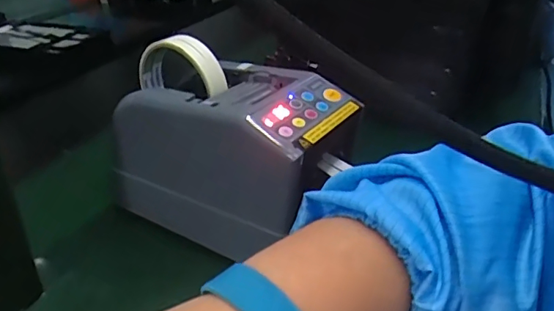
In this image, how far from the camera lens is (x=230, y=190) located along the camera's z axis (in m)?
0.372

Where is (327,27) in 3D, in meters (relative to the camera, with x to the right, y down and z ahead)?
(0.109, -0.275, 1.064)

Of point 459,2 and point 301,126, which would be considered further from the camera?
point 459,2

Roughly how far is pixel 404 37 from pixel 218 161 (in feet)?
1.826

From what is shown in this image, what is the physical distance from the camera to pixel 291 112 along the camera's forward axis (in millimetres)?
356

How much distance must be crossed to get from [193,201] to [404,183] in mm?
199

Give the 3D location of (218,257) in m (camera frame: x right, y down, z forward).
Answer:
(-0.048, 0.083, 0.407)

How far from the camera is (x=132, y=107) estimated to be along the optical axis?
411 mm

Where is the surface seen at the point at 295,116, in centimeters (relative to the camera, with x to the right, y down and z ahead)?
(1.3, -2.7, 35.4)

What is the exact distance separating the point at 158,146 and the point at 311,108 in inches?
5.11

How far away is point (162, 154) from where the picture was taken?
40.4 centimetres

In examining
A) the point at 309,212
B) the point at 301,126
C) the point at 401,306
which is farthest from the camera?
the point at 301,126

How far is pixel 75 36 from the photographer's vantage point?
3.111 ft

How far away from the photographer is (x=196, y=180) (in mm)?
389

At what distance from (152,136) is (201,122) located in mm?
63

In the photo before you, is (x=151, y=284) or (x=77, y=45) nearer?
(x=151, y=284)

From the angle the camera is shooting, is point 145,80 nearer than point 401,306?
No

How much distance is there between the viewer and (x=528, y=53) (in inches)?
29.72

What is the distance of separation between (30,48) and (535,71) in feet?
2.850

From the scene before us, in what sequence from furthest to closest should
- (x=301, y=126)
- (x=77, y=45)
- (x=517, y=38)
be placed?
(x=77, y=45)
(x=517, y=38)
(x=301, y=126)

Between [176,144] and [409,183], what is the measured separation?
0.665 feet

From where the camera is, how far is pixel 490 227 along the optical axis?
0.234 metres

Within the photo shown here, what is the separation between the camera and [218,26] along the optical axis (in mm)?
1265
